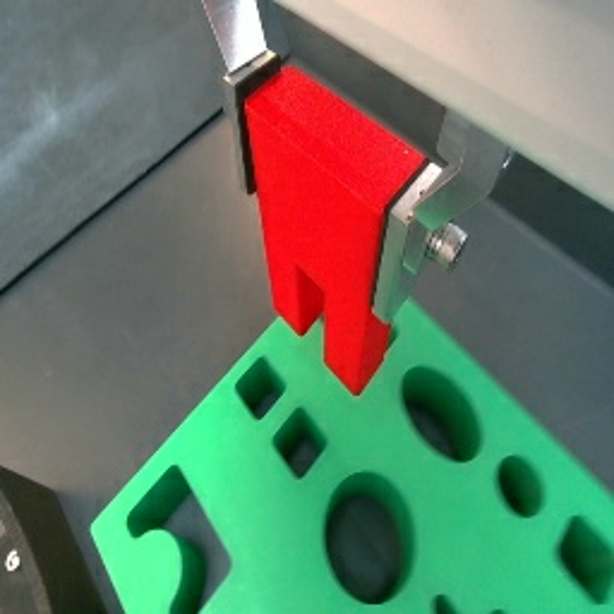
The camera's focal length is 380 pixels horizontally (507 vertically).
Which is farther away in this picture, the green board near (241,456) or the point at (75,217)?
the point at (75,217)
Which one is closer up, the point at (267,370) or the block near (324,229)?
the block near (324,229)
What's the depth to the point at (123,217)? I need it in centimeters.
39.3 cm
From where this photo was taken, how far away is the point at (22,531)? I need it in centimeters.
21.6 cm
Looking at this photo, what's the depth of the point at (504,22)? I need it in centimeters.
6.0 cm
